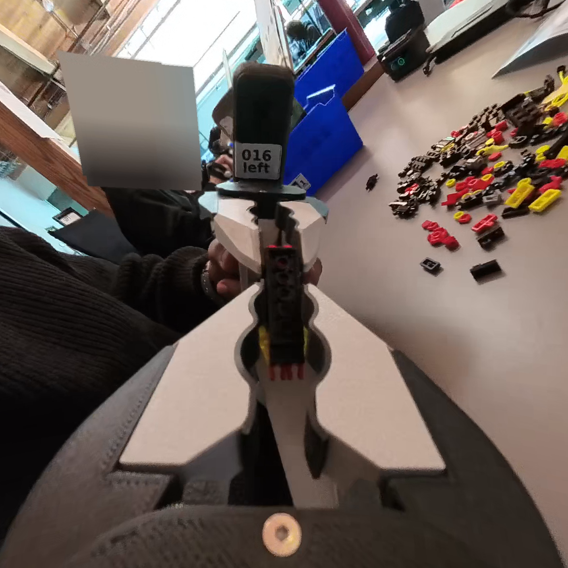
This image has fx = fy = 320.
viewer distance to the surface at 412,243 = 29.3 centimetres
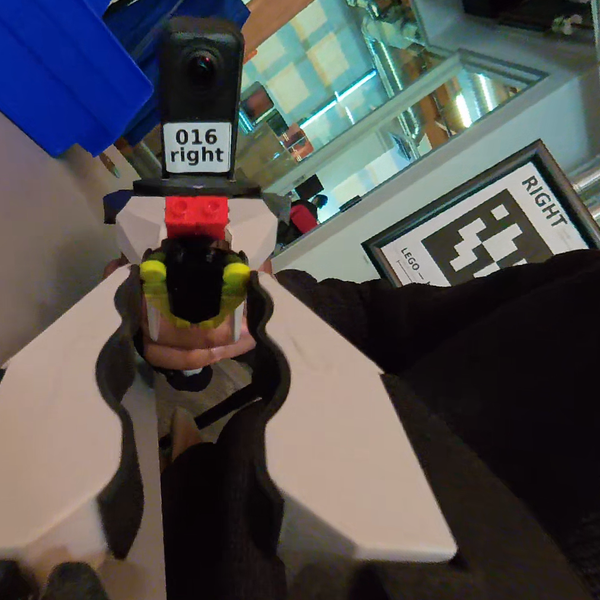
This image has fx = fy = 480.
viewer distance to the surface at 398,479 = 7.6 centimetres
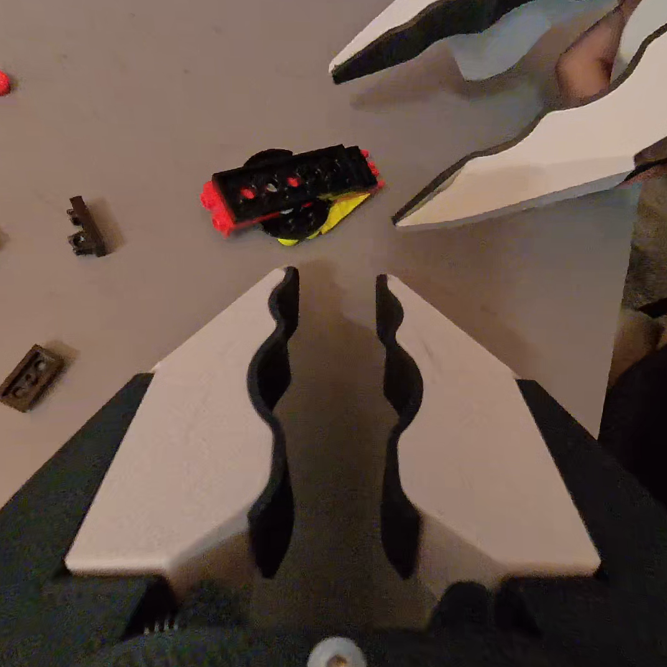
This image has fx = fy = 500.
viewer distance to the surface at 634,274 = 131.7 centimetres
